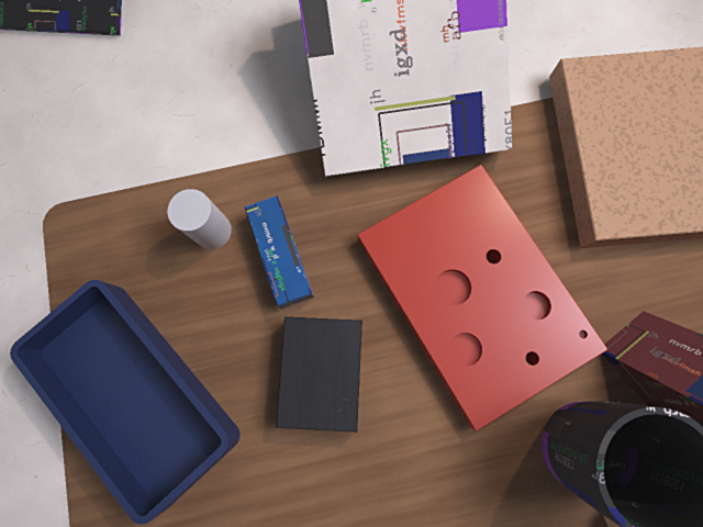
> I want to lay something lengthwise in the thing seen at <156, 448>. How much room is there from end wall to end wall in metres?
0.136
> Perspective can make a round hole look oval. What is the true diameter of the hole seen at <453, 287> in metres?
0.025
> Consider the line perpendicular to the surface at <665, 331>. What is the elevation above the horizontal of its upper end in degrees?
34
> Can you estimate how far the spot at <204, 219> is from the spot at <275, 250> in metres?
0.052
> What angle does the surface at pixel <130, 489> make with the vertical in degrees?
0
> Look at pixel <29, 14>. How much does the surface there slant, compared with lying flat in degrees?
16
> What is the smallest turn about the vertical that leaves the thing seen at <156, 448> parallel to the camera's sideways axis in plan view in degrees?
47
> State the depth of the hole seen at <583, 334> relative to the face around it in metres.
0.004
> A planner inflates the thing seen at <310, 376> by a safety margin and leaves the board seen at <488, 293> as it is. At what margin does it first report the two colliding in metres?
0.028
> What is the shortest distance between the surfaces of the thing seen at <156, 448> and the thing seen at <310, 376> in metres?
0.028
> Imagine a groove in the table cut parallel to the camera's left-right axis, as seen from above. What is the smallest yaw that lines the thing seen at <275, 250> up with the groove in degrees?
70
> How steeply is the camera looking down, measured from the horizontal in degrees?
78
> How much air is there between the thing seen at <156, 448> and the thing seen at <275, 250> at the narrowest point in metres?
0.075
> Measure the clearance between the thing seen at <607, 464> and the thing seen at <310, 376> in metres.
0.122
